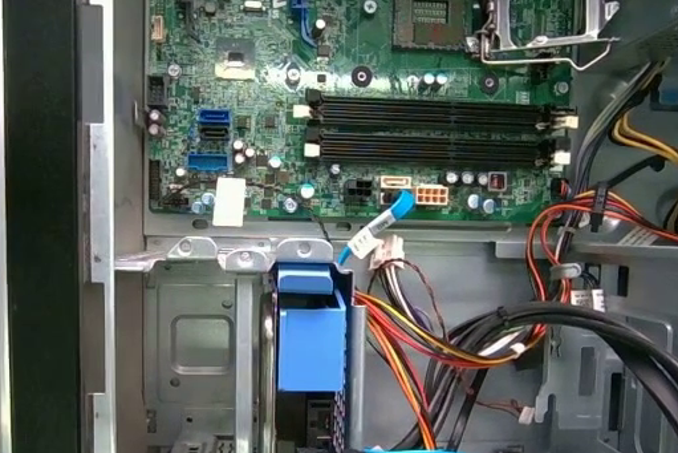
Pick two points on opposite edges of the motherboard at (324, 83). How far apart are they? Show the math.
Actual size ≈ 24.5 cm
Edge pixels: (147, 83), (569, 83)
Size in the image = 569 - 147 = 422 px
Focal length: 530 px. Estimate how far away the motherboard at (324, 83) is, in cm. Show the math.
Depth = focal length * actual size / size in the image = 530 * 24.5 / 422 = 30.8 cm
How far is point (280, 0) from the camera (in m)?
0.30
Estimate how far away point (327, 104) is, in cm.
29.5
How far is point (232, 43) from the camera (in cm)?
29.5
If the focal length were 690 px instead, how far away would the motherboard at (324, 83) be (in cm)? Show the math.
Depth = focal length * actual size / size in the image = 690 * 24.5 / 422 = 40.1 cm
